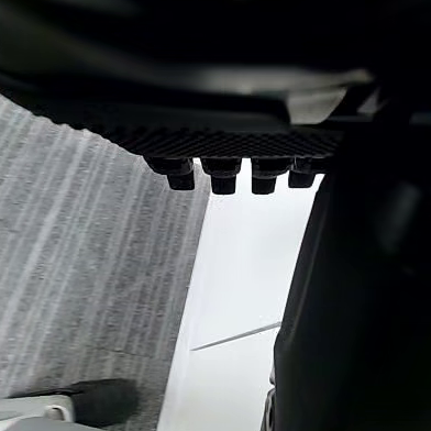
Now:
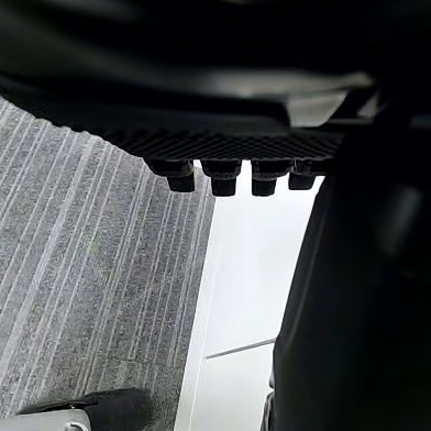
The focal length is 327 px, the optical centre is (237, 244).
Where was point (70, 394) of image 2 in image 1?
[58, 382]
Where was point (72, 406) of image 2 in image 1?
[58, 393]
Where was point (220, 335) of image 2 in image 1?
[206, 327]
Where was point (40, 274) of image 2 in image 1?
[31, 264]
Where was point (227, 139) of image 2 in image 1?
on the gripper
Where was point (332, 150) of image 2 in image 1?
on the gripper
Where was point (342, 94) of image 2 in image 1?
on the gripper
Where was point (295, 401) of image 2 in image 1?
on the gripper
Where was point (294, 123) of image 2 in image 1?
on the gripper
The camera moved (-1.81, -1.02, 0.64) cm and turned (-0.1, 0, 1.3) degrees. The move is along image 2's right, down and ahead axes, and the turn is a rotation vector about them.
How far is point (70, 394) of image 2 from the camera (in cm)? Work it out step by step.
Same point in image 1: (58, 382)
Lens distortion: small
Without the rotation = (58, 382) rotated by (0.1, 0, -1.3) degrees = (61, 385)
Parallax in x = 61 − 70 = -9 px, too small to triangulate
Estimated depth ≈ 54.1 cm
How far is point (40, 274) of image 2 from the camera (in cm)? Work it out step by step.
Same point in image 1: (31, 264)
Lens distortion: small
Without the rotation = (31, 264) rotated by (0.1, 0, -1.3) degrees = (32, 268)
Parallax in x = 32 − 40 = -8 px, too small to triangulate
Estimated depth ≈ 58.2 cm
